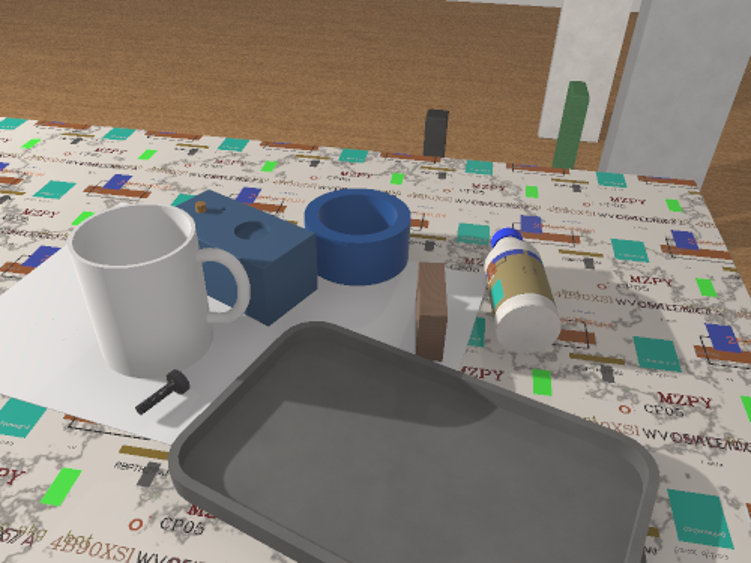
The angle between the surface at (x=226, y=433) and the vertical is 90 degrees.
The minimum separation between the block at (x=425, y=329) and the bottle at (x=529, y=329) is 4.1 cm.
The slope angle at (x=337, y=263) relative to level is 90 degrees.
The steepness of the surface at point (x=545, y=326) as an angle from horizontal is 90 degrees.
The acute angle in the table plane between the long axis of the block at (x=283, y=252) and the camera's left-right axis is 35 degrees.
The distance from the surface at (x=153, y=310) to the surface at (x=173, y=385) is 6.0 cm.
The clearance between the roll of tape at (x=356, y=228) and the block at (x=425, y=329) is 4.5 cm.
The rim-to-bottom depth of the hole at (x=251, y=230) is 0.6 cm.
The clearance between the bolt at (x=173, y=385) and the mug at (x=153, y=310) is 1.1 cm.
